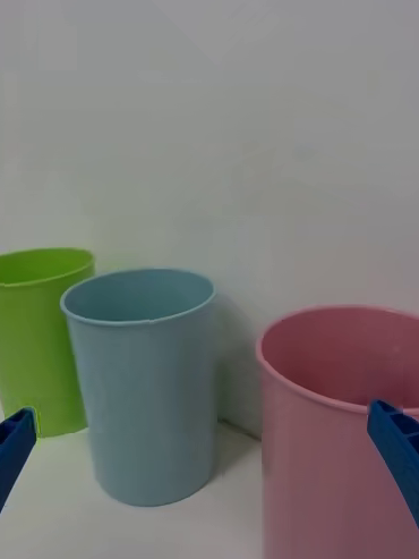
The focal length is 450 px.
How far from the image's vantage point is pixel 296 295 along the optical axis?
1.566 feet

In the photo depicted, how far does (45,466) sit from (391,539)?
0.405 metres

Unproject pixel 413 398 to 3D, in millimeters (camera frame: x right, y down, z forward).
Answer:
(180, 105, 391)

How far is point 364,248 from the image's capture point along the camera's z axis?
417mm

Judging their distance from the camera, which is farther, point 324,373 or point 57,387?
point 57,387

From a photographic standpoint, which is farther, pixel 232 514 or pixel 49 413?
pixel 49 413

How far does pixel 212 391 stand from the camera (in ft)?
1.589

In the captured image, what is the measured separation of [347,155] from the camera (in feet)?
1.321

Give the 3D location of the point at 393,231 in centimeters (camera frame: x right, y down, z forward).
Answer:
(16.2, -4.2, 39.6)

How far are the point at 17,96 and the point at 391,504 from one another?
2.408ft

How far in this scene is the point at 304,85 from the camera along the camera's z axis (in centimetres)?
41.0

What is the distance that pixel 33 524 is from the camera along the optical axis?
0.454 metres

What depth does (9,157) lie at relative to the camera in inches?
30.21

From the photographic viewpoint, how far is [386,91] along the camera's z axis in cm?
36.9

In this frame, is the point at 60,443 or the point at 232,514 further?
the point at 60,443

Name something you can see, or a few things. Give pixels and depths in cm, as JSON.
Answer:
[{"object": "light blue bin", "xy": [148, 390], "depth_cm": 42.5}, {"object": "pink bin", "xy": [352, 469], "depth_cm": 28.7}]

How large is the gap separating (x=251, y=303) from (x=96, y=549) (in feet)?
0.989

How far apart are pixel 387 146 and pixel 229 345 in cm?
29.4
